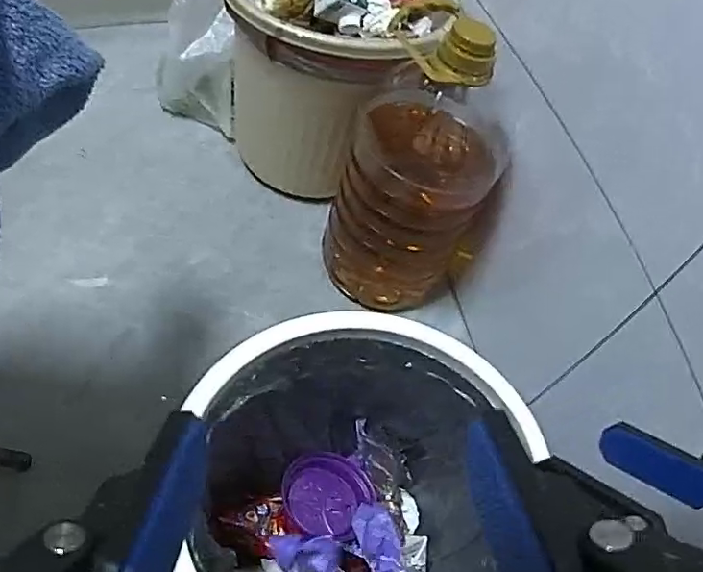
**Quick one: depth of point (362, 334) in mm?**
Depth: 389 mm.

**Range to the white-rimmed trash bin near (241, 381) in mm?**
Approximately 356 mm.

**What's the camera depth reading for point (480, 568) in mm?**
About 375 mm from the camera.

